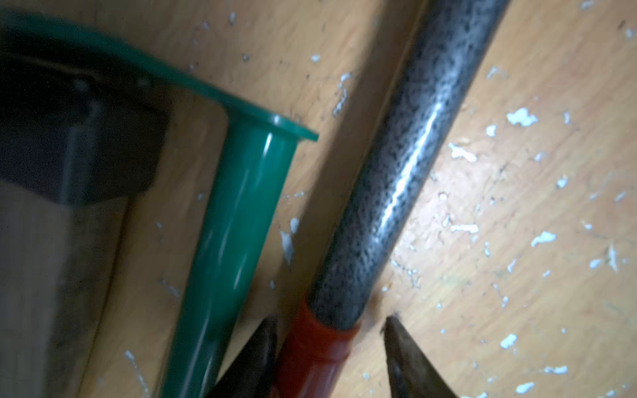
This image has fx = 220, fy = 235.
Looking at this photo, what's the depth of the spot at (x=410, y=83) (millimetres)? A rough figure will do. Spell it out.
Answer:
Sixty-three millimetres
Camera-to-spot at (x=242, y=60) range (millimetres)? A rough figure will do. Spell it out.
Answer:
Eighty millimetres
Quick check: how far is the spot at (x=239, y=232) from the spot at (x=541, y=153) (millimetres)? A rough figure will do. Spell it out.
Answer:
One hundred eighteen millimetres
Any idea how far the spot at (x=417, y=116) is from the spot at (x=242, y=60) (millimetres)? A rough figure will do. Spell it out.
Answer:
Sixty-three millimetres
Could you estimate how far the spot at (x=512, y=207) is from the camera (millimetres)? A rough figure will do. Spell it out.
Answer:
Ninety-three millimetres
How far away does the spot at (x=319, y=366) sit from the point where this was shot (millimetres)? A rough figure will do. Spell it out.
Answer:
Seventy-seven millimetres
When you look at this picture and think about how far things are from the camera, which would you say is nearer, the spot at (x=541, y=153) or the spot at (x=417, y=116)?
Answer:
The spot at (x=417, y=116)
